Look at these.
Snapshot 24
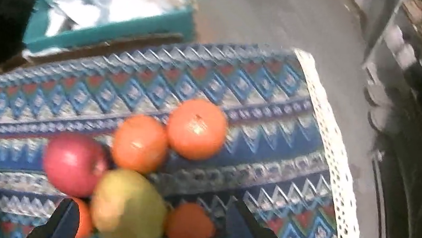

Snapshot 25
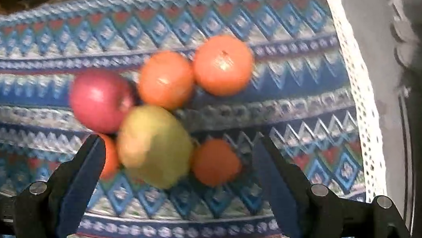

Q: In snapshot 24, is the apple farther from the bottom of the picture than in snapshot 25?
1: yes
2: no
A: 2
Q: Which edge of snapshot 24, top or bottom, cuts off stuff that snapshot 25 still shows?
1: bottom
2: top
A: 1
